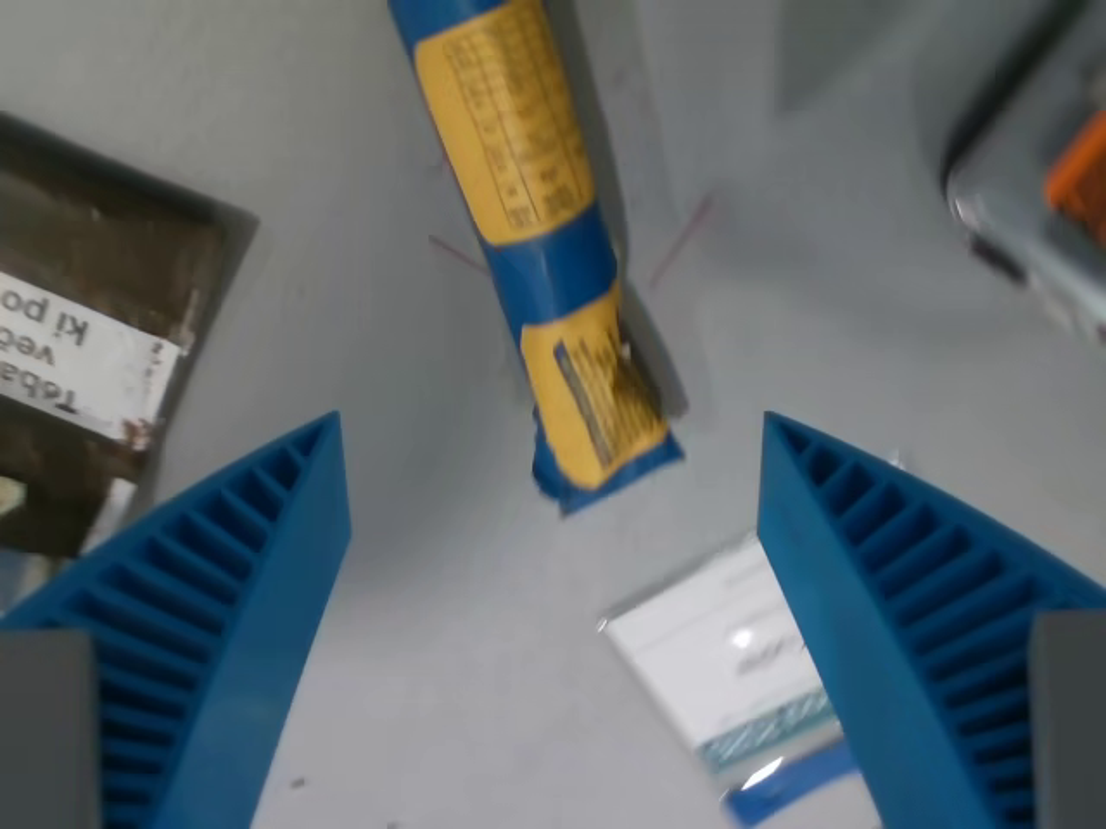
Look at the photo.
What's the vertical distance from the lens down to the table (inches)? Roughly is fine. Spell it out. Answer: Eleven inches
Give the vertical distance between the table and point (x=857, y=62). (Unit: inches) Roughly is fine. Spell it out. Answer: Zero inches
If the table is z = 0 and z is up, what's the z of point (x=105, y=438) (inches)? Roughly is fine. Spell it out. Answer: Zero inches
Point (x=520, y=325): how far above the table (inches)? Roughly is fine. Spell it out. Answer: One inch
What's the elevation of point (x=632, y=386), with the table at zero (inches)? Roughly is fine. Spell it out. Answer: One inch
